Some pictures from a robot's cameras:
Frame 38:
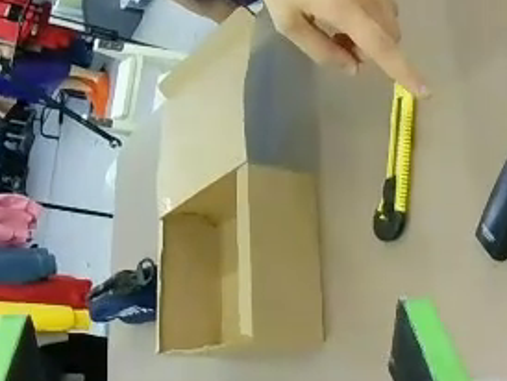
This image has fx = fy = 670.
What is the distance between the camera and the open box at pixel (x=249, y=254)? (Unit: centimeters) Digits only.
65.7
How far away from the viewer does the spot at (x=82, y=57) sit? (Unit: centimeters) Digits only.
444.9
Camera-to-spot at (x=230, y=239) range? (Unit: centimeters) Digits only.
87.7
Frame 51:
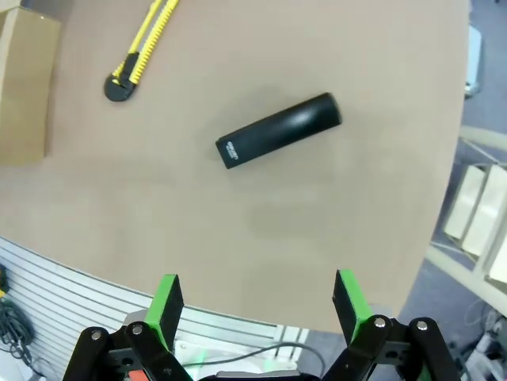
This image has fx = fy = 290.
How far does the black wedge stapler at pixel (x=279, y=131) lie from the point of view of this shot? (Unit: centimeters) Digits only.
23.6
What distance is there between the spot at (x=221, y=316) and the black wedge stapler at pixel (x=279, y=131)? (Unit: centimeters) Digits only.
38.3
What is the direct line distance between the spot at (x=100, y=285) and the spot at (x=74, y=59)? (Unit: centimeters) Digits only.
42.0
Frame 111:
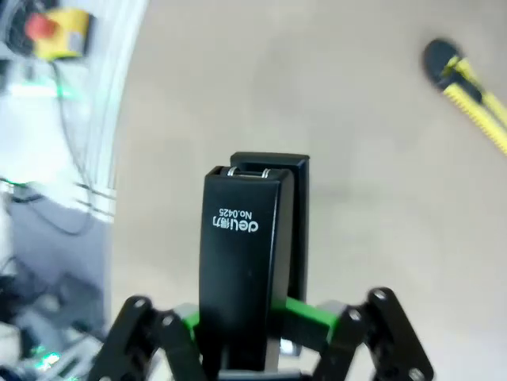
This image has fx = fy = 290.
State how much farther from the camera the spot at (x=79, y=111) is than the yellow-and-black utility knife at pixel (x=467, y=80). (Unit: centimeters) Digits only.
24.0
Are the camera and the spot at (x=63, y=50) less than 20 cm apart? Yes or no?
no
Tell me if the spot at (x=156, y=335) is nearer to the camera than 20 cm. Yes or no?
yes
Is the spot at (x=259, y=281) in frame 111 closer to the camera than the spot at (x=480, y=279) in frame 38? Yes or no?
yes
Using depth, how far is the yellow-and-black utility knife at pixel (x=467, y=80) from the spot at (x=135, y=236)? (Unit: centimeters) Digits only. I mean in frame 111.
31.9
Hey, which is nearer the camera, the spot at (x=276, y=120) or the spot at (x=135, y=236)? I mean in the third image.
spot at (x=276, y=120)
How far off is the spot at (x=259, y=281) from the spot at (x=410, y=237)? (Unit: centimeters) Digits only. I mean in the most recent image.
16.7
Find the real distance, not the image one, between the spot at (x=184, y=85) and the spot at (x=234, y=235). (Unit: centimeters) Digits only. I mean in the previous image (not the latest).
17.0
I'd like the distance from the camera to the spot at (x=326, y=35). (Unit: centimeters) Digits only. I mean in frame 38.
48.2
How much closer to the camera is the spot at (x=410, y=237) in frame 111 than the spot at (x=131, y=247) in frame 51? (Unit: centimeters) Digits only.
11.9
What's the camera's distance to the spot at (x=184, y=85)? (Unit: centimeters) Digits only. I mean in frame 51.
27.6
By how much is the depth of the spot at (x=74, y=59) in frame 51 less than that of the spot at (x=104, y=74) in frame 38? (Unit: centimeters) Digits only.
427.8
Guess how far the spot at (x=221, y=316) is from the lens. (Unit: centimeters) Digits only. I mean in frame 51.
49.1
